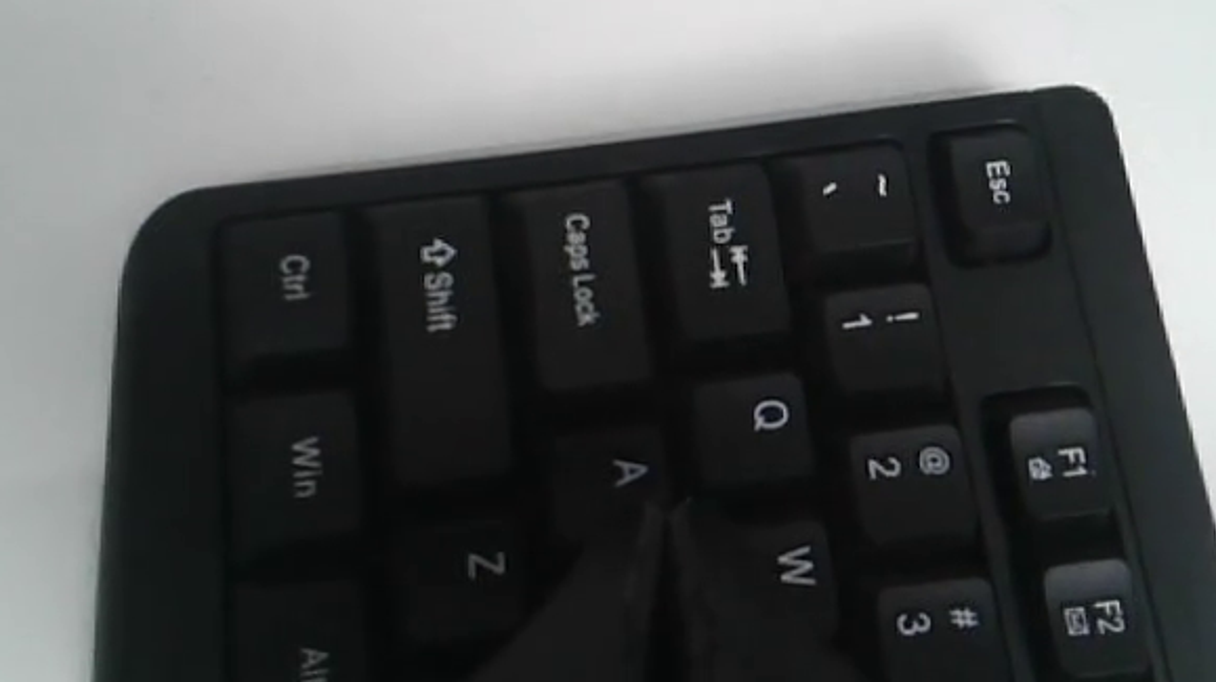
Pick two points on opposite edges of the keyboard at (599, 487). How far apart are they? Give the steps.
True span ≈ 14.1 cm
Opposite edges: (106, 487), (1200, 487)
Apparent span = 1200 - 106 = 1094 px
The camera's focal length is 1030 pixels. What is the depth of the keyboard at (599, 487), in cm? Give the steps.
Distance from the camera = focal length * true span / apparent span = 1030 * 14.1 / 1094 = 13.3 cm
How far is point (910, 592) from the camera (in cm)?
12.7
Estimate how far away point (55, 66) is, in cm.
16.0
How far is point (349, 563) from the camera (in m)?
0.128
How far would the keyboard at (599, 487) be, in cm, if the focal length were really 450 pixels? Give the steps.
Distance from the camera = focal length * true span / apparent span = 450 * 14.1 / 1094 = 5.8 cm
